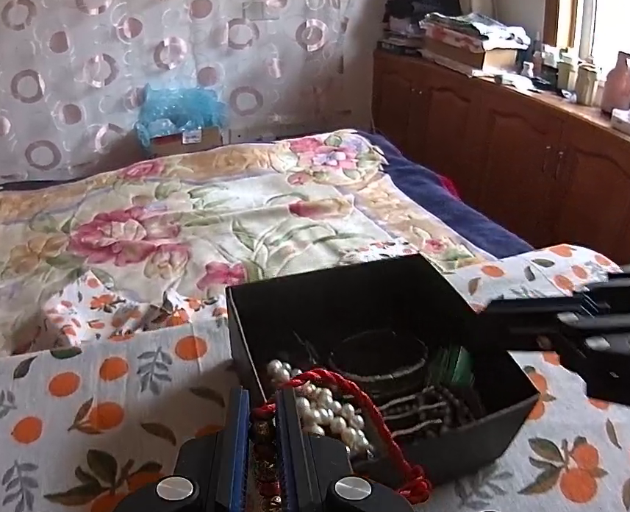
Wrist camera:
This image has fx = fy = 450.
(1) Is the surface at (163, 460) farther from the camera than the surface at (366, 366), or is it the other way around?
(1) the surface at (163, 460)
(2) the surface at (366, 366)
Solution: 2
(2) Ranking the surface at (43, 6) and the surface at (126, 45) by distance from the camera, which comes out farther?
(1) the surface at (126, 45)
(2) the surface at (43, 6)
Solution: 1
(3) I want the one farther from the camera, the surface at (476, 268) or the surface at (92, 61).
(1) the surface at (476, 268)
(2) the surface at (92, 61)
Solution: 2
